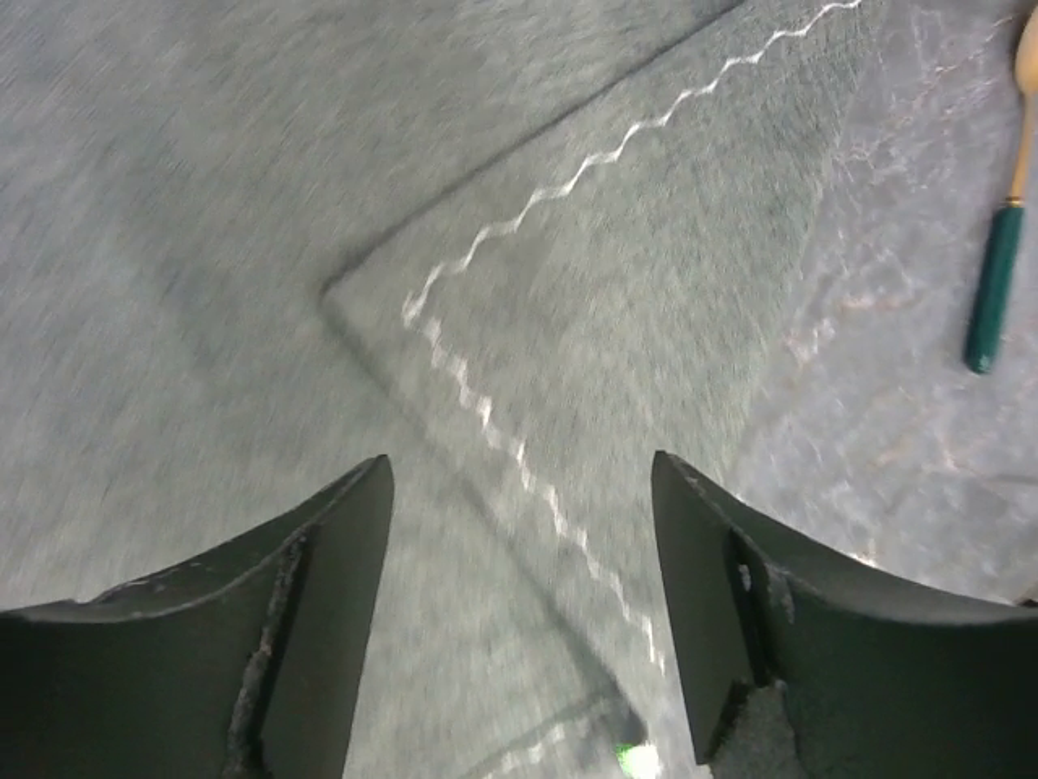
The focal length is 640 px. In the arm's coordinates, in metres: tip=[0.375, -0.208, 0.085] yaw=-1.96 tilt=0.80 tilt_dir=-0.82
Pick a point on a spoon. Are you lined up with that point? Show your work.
Spoon: at (1003, 239)
Spot straight below the gripper: (436, 414)
Offset right in the picture ~ 0.293 m
Offset up in the picture ~ 0.066 m
Picture right, in the arm's axes = (cos(yaw), sin(yaw)) = (cos(-1.96), sin(-1.96)) = (-0.379, -0.925)
Picture up, in the arm's axes = (-sin(yaw), cos(yaw)) = (0.925, -0.379)
Move = offset right * picture right + offset up * picture up = 0.293 * (-0.379, -0.925) + 0.066 * (0.925, -0.379) = (-0.050, -0.296) m
Goal = tip + move = (0.375, -0.208) + (-0.050, -0.296) = (0.325, -0.504) m
Length of the move = sqrt((-0.050)**2 + (-0.296)**2) = 0.300 m
Lined up (within 0.02 m)? 0.300 >= 0.02, so no
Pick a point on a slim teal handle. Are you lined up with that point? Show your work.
Slim teal handle: at (996, 276)
Spot straight below the gripper: (436, 414)
Offset right in the picture ~ 0.291 m
Offset up in the picture ~ 0.047 m
Picture right, in the arm's axes = (cos(yaw), sin(yaw)) = (cos(-1.96), sin(-1.96)) = (-0.379, -0.925)
Picture up, in the arm's axes = (-sin(yaw), cos(yaw)) = (0.925, -0.379)
Move = offset right * picture right + offset up * picture up = 0.291 * (-0.379, -0.925) + 0.047 * (0.925, -0.379) = (-0.067, -0.287) m
Goal = tip + move = (0.375, -0.208) + (-0.067, -0.287) = (0.308, -0.495) m
Length of the move = sqrt((-0.067)**2 + (-0.287)**2) = 0.295 m
Lined up (within 0.02 m)? 0.295 >= 0.02, so no
